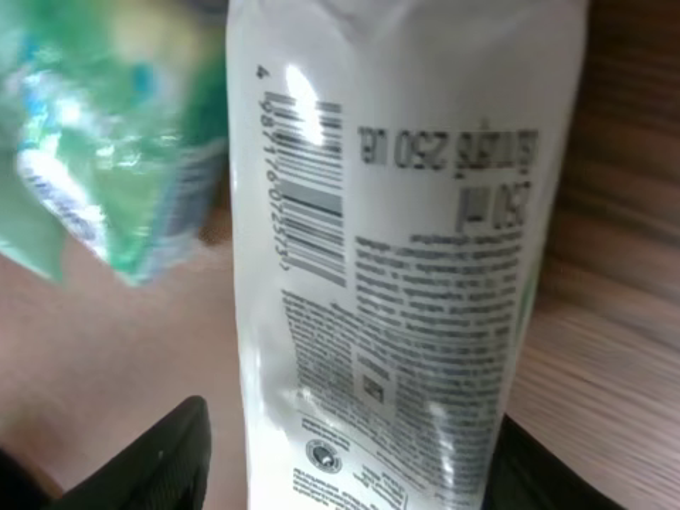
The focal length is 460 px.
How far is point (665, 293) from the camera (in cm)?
8.4
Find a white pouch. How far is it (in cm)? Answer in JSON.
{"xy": [401, 97], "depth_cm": 5.6}
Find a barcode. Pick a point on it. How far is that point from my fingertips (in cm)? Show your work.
Where the fingertips would meet: pixel (329, 422), depth ~ 9.5 cm
Barcode: pixel (308, 121), depth ~ 6.0 cm
Forward = object depth - fingertip depth = 6.0 - 9.5 = -3.5 cm
Right of the fingertips ~ -0.3 cm
Down from the fingertips ~ -5.2 cm
Total distance = sqrt(forward**2 + right**2 + down**2) = sqrt((-3.5)**2 + (-0.3)**2 + (-5.2)**2) = 6.3 cm
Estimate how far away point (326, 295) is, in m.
0.070
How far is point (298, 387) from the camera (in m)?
0.082
